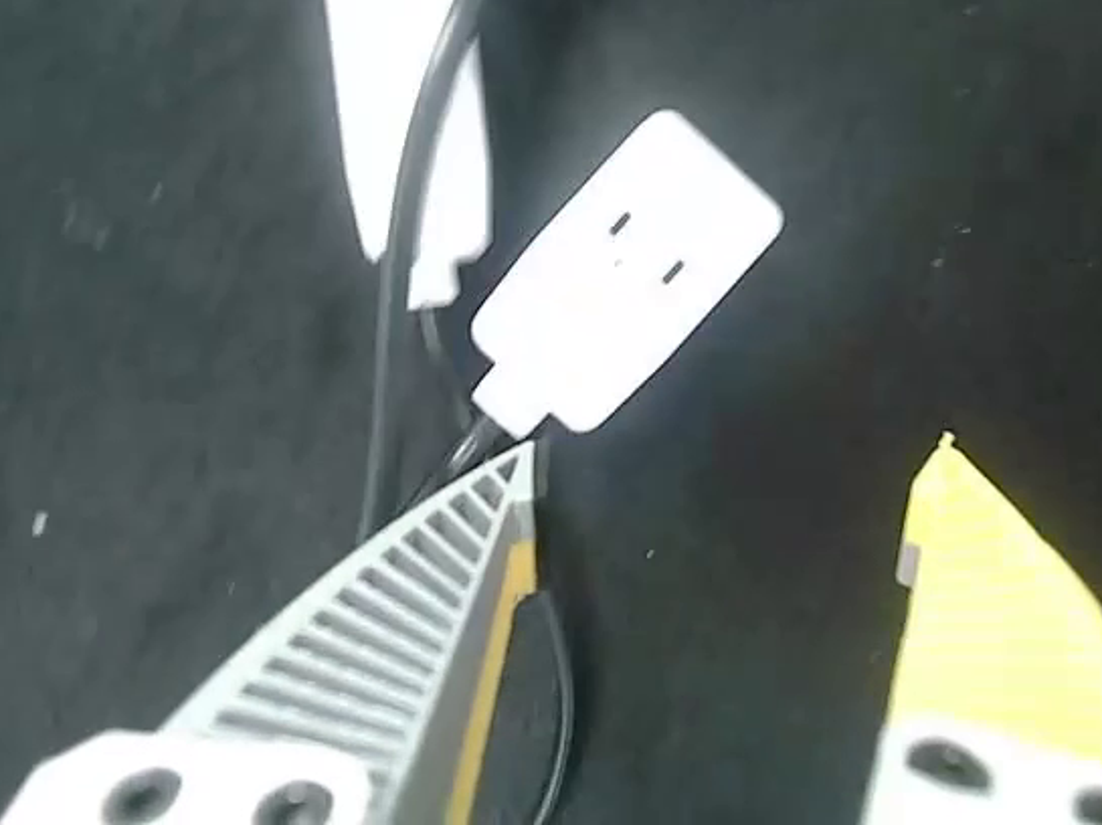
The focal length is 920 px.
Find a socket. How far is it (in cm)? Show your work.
Location: (625, 269)
Endpoints: (491, 420), (729, 158)
Apparent span = √((729 - 491)² + (420 - 158)²) = 354 px
Real span ≈ 5.9 cm
Depth = focal length × real span / apparent span = 920 × 5.9 / 354 = 15.3 cm
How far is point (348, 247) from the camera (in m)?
0.169
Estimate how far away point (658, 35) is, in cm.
17.1
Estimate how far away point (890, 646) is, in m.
0.170
